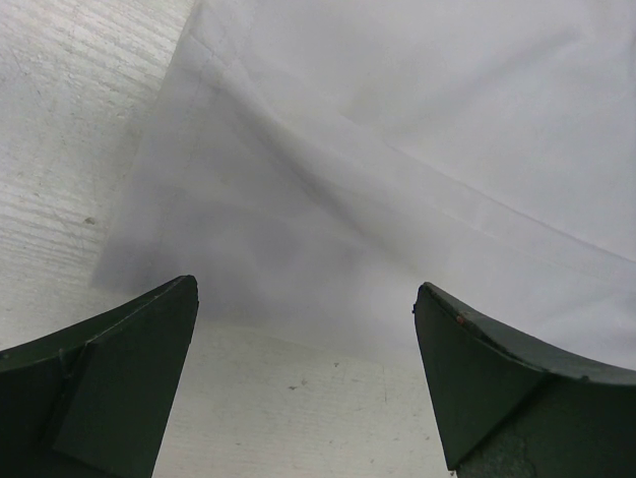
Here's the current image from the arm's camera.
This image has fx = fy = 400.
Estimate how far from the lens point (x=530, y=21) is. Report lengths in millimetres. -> 194 millimeters
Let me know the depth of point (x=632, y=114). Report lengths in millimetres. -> 234 millimeters
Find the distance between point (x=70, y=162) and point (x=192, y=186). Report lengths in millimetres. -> 44 millimeters
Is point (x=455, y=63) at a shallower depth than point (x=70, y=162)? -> no
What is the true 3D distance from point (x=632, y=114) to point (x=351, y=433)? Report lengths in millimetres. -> 251 millimeters
